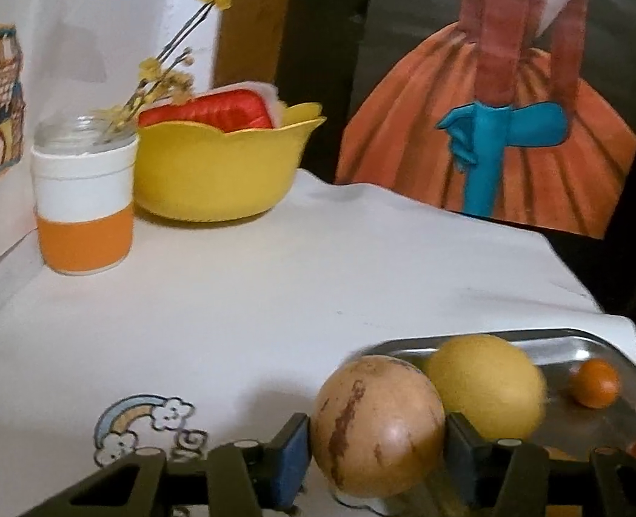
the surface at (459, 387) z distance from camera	18.7 centimeters
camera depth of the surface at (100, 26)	33.5 centimeters
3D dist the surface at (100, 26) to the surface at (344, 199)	32.4 centimeters
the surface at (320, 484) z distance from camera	17.7 centimeters
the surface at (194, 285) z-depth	31.4 centimeters
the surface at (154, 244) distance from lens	36.2 centimeters
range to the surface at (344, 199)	51.0 centimeters
